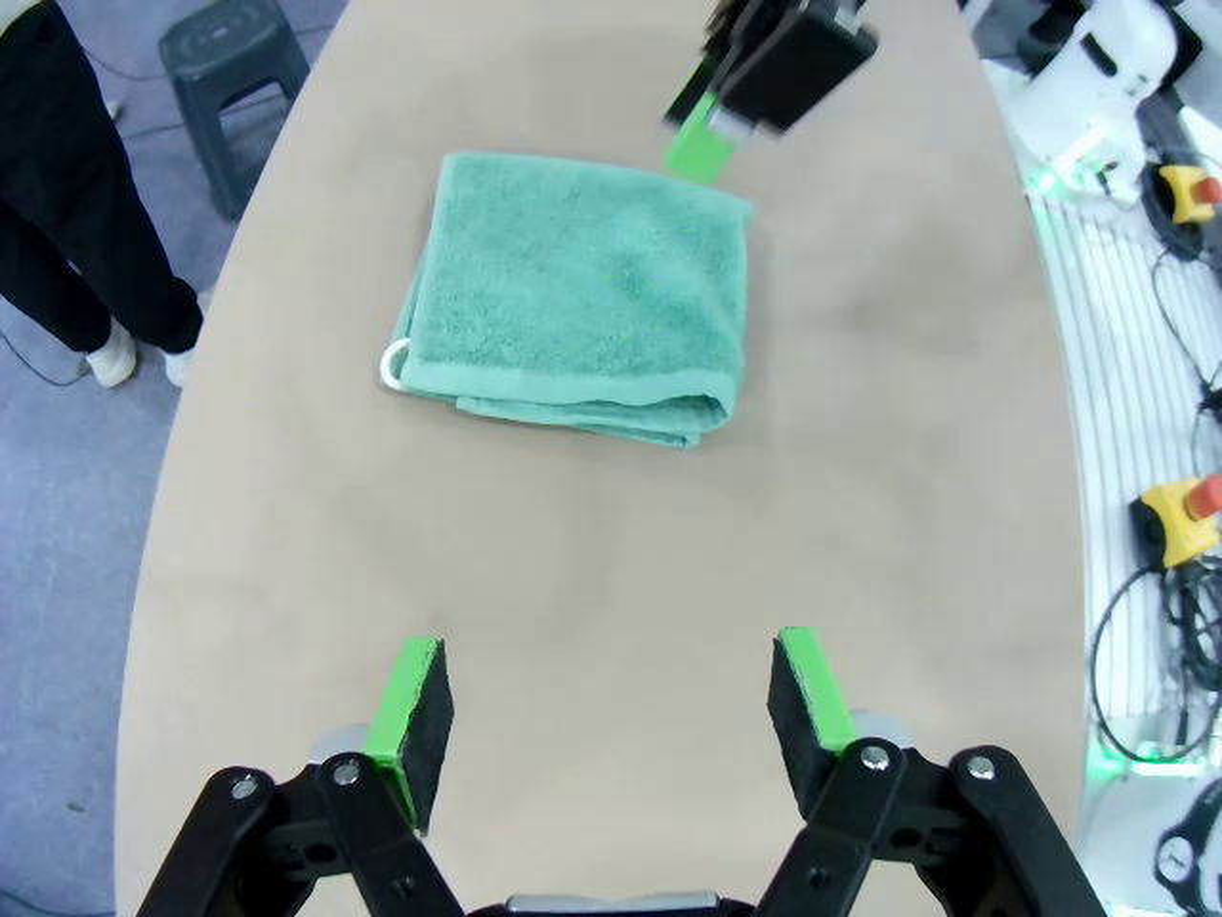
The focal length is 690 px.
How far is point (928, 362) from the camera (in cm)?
42.4
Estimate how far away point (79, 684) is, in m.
1.084
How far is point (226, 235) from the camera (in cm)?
137.5
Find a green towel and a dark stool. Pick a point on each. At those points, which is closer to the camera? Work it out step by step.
Green towel: at (579, 295), depth ≈ 39.6 cm
Dark stool: at (231, 48), depth ≈ 103.4 cm
Comparison: 39.6 < 103.4
Closer: green towel
